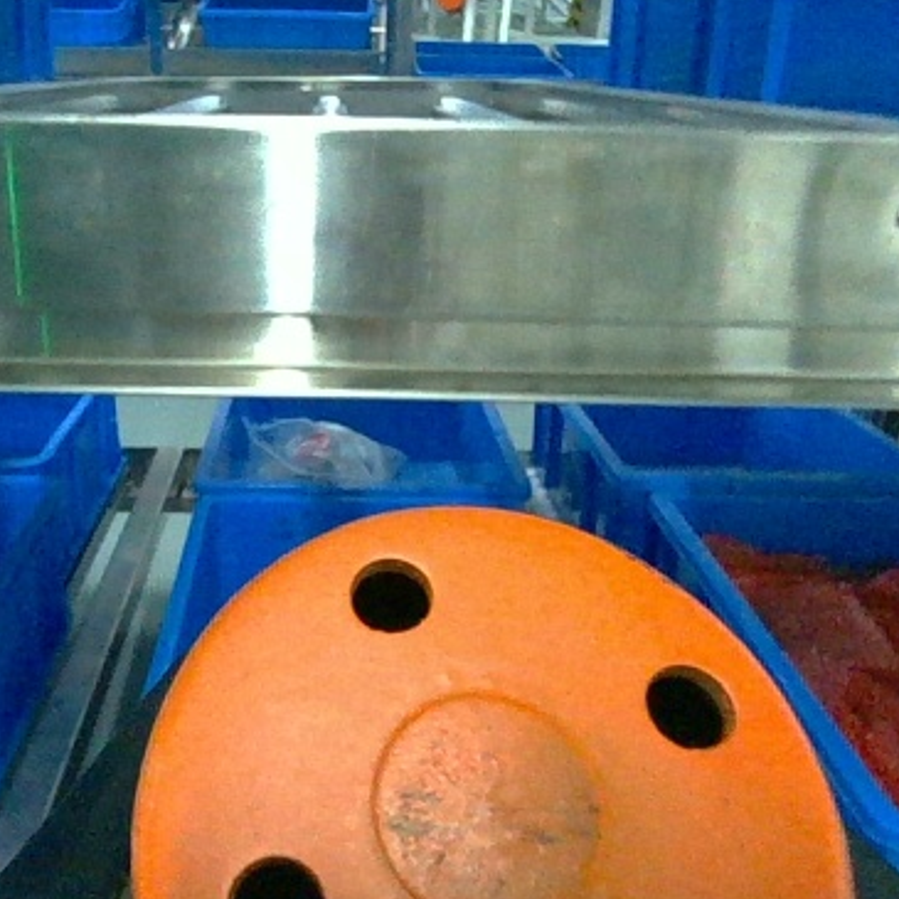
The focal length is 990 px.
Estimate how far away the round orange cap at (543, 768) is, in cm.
6.6
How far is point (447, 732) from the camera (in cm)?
6.5
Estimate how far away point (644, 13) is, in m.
1.040
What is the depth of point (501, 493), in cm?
96.5
